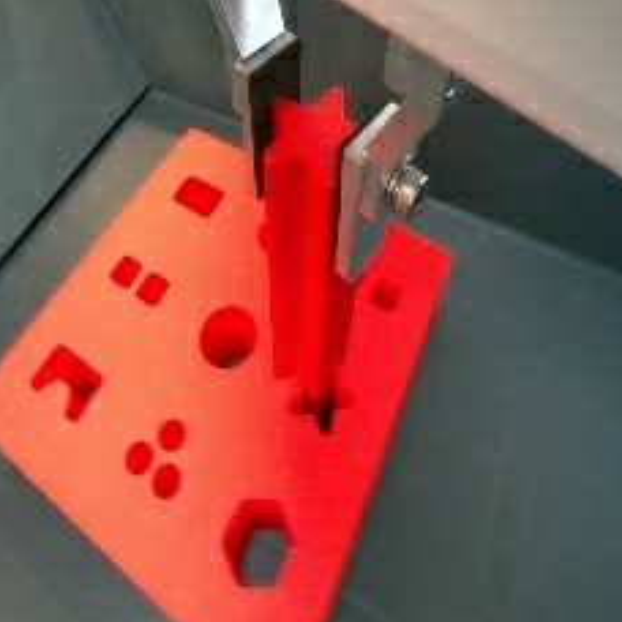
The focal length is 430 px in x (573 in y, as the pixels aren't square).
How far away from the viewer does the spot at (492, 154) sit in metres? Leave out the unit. 0.341
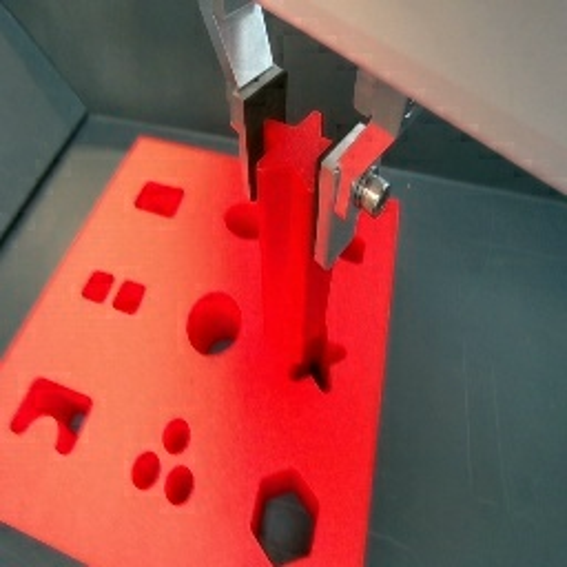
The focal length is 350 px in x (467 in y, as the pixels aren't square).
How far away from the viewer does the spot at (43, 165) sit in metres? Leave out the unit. 0.358
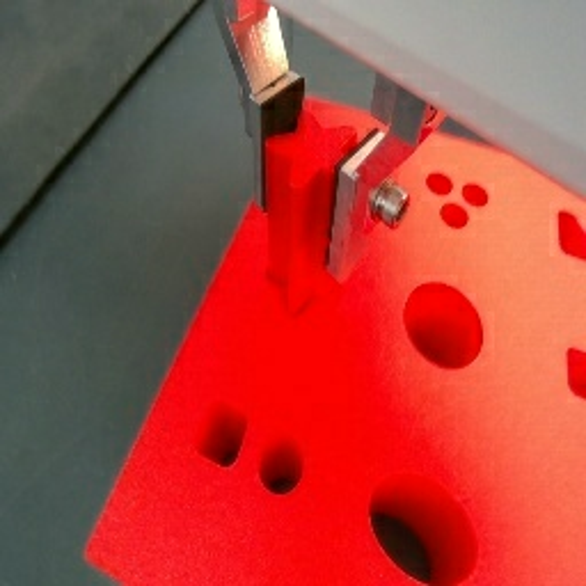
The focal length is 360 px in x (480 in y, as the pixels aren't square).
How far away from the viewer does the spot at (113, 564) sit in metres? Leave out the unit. 0.117
